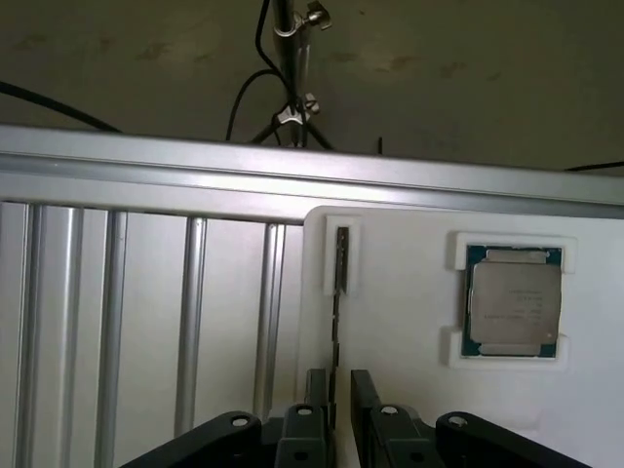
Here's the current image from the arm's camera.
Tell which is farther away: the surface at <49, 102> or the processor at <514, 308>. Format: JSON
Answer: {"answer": "surface at <49, 102>"}
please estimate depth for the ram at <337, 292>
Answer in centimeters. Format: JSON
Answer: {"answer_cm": 16.6}
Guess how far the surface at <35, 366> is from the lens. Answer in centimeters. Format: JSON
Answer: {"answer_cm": 19.2}
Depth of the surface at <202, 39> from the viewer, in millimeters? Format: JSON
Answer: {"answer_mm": 1028}
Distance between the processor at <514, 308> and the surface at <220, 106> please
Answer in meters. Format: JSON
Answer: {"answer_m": 0.992}
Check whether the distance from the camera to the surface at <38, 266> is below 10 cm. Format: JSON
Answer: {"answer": false}
